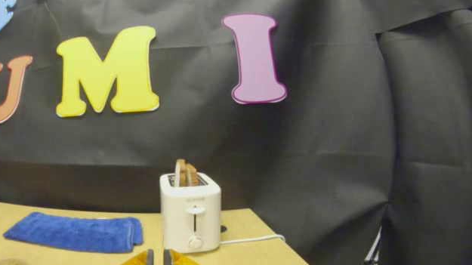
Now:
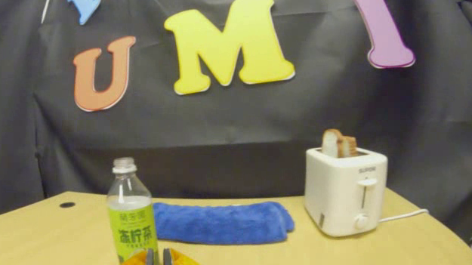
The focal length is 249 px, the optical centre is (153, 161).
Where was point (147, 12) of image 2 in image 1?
[47, 33]
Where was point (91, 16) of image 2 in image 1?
[1, 30]
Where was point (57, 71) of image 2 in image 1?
out of view
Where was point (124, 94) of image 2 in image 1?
[15, 111]
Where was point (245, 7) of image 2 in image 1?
[127, 38]
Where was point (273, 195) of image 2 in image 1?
[135, 211]
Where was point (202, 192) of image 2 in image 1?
[75, 204]
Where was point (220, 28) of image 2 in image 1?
[102, 57]
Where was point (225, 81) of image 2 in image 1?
[98, 107]
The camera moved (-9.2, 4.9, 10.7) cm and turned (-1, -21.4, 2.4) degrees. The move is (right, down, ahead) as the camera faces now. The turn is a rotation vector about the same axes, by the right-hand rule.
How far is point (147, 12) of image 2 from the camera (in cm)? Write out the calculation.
Match in image 1: (47, 33)
Lens distortion: too large to triangulate
Depth by eye ≈ 72.1 cm
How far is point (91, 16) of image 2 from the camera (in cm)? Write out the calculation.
Match in image 1: (1, 30)
Lens distortion: too large to triangulate
Depth by eye ≈ 87.0 cm
